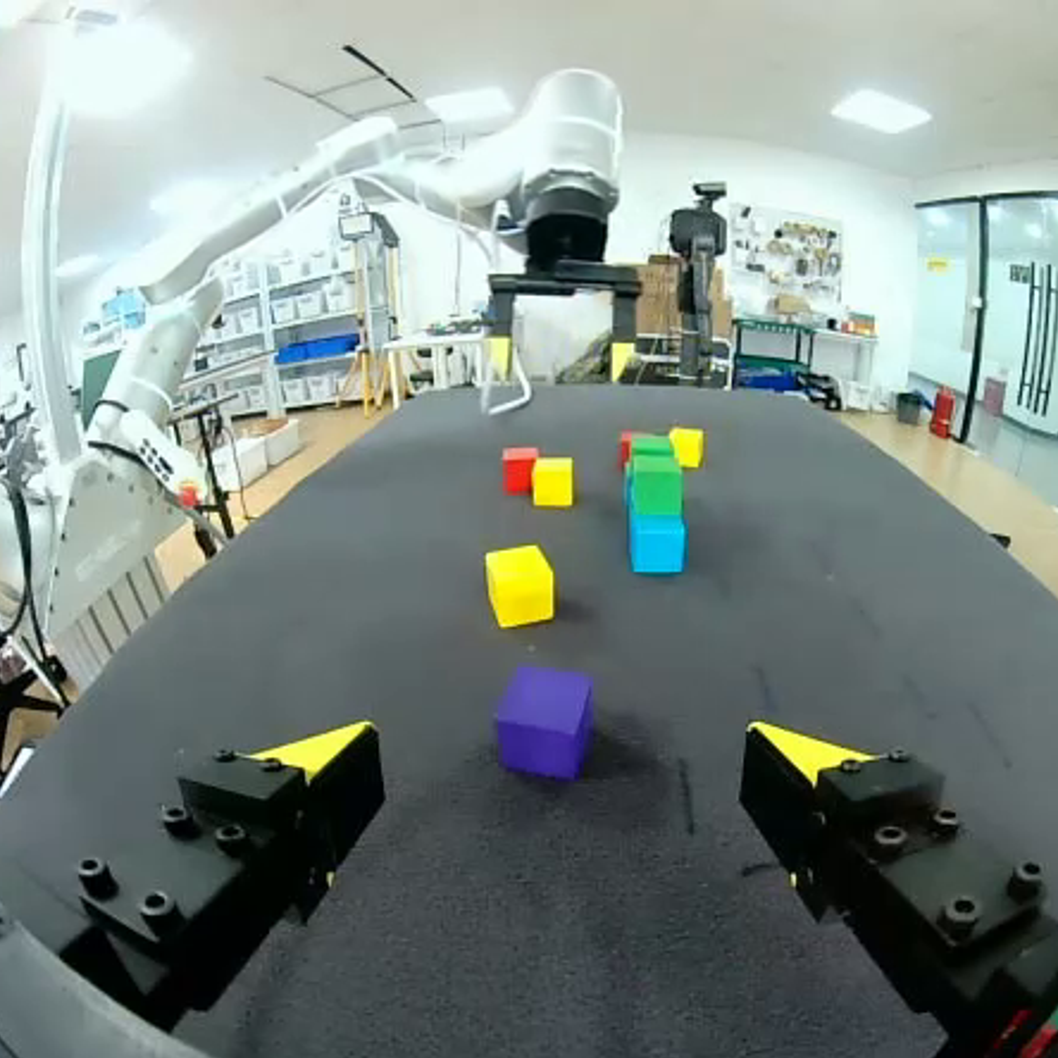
**Question:** Width of the yellow cube at [520, 577] please.
**Answer:** Roughly 3.2 cm.

**Question:** Hey, which is nearer the camera, the blue cube at [656, 537] or the yellow cube at [520, 577]?
**Answer:** The yellow cube.

**Question:** Please compute the straight-line distance between the red cube at [513, 458] and the yellow cube at [520, 577].
**Answer:** Roughly 18.9 cm.

**Question:** Camera-to-green cube at [651, 475] range?
**Answer:** Roughly 30.0 cm.

